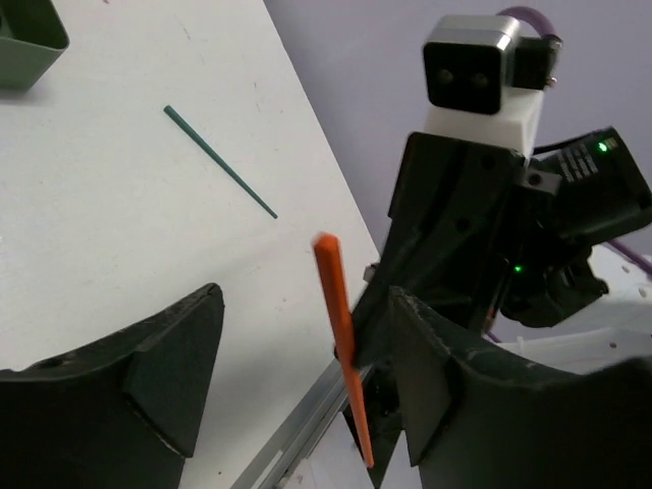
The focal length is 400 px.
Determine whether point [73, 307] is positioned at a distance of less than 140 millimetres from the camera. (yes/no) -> No.
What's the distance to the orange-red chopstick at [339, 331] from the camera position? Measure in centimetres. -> Estimated at 15.0 centimetres.
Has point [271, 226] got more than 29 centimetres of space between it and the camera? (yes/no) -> Yes.
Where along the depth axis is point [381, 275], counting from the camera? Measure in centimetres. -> I'd estimate 18.0 centimetres.
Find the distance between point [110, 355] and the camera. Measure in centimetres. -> Its depth is about 8.1 centimetres.
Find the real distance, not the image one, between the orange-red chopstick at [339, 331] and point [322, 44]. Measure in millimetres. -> Roughly 755 millimetres.
